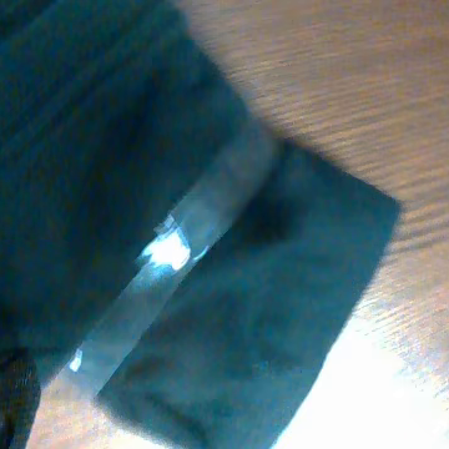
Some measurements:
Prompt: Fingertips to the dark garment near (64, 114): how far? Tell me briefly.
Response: roughly 95 millimeters

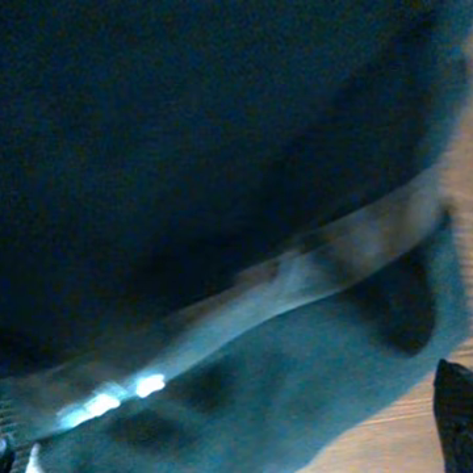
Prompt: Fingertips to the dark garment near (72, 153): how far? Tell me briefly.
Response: roughly 59 millimeters

